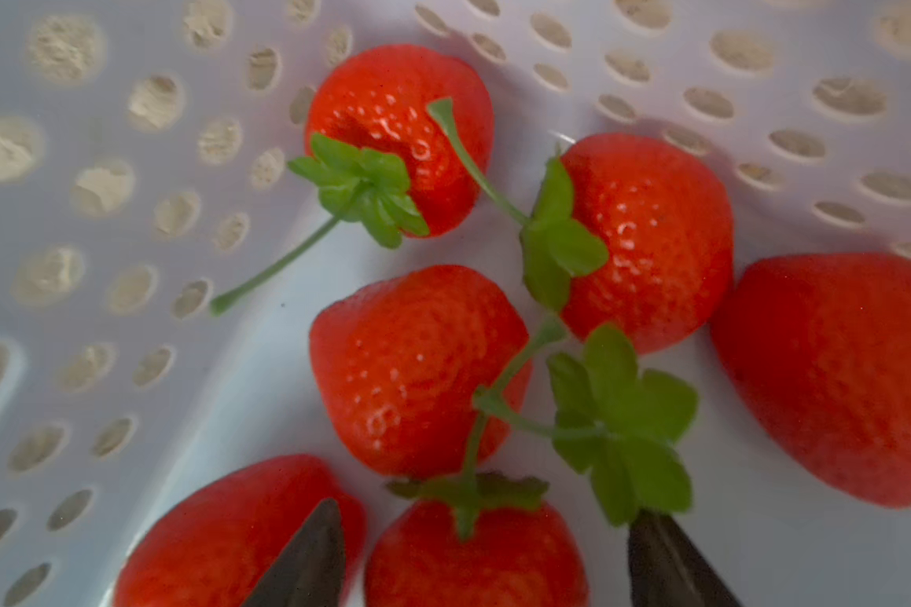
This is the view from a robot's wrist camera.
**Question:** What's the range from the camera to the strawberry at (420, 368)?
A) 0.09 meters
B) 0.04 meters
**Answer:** A

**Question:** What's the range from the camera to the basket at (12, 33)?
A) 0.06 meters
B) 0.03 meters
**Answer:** A

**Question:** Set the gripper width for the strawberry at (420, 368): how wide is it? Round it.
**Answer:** 0.04 meters

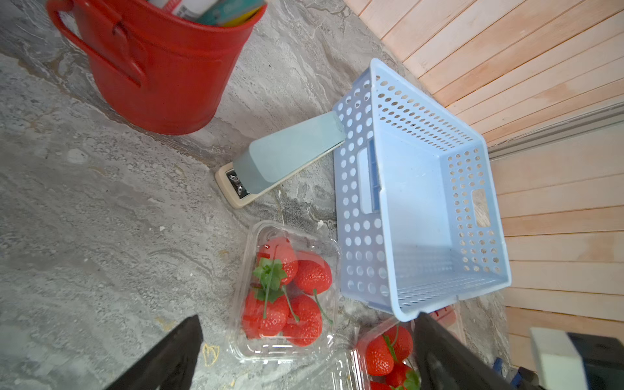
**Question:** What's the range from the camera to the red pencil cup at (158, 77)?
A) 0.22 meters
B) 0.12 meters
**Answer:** B

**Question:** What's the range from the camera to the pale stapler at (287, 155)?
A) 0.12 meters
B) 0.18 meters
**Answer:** B

